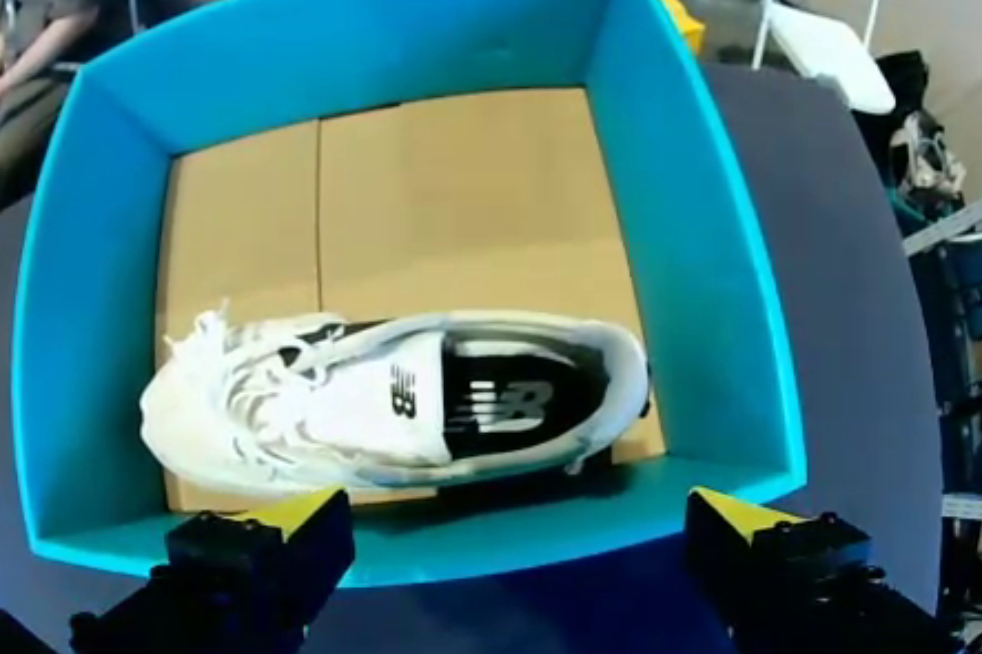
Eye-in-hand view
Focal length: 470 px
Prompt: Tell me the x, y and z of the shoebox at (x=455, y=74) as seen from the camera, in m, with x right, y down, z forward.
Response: [-0.046, -0.183, 0.303]

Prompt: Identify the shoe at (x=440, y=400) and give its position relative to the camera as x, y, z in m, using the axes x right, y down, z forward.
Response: [-0.030, 0.029, 0.176]

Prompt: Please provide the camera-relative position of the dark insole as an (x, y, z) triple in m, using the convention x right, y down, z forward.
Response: [-0.008, 0.040, 0.244]

